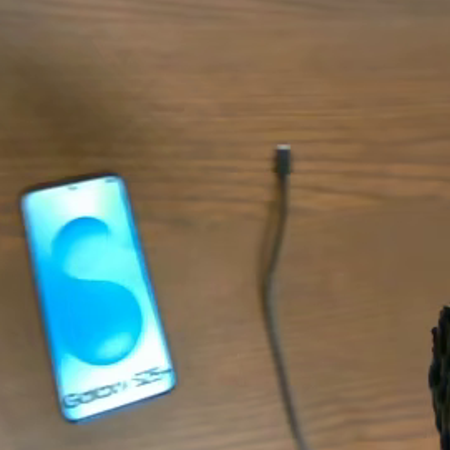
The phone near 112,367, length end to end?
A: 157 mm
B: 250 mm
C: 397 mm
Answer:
A
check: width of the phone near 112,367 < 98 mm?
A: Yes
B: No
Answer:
A
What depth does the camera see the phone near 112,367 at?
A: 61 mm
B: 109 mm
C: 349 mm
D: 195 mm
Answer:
C
